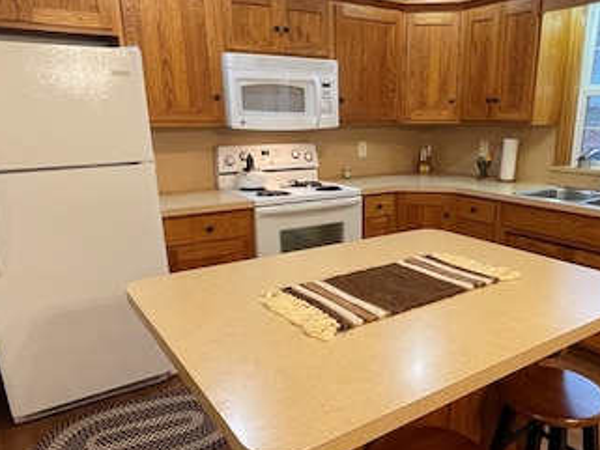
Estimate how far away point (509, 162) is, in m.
3.60
